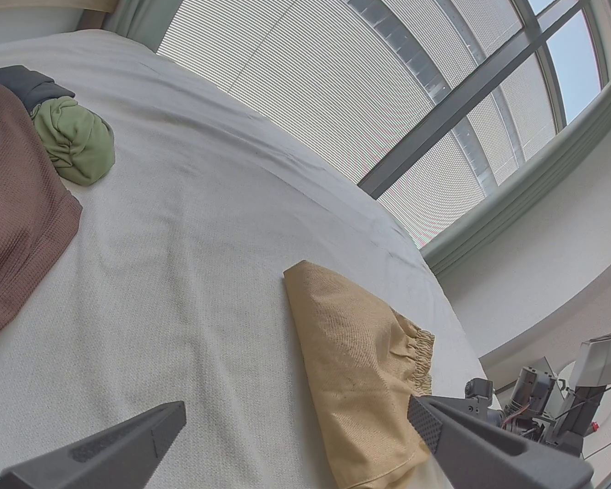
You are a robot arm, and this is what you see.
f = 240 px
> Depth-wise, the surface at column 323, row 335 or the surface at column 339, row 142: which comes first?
The surface at column 323, row 335.
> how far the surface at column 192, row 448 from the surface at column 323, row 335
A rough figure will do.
0.15 m.
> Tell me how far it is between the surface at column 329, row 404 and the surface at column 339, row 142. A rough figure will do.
1.37 m.
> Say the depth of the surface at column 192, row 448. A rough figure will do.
0.11 m.
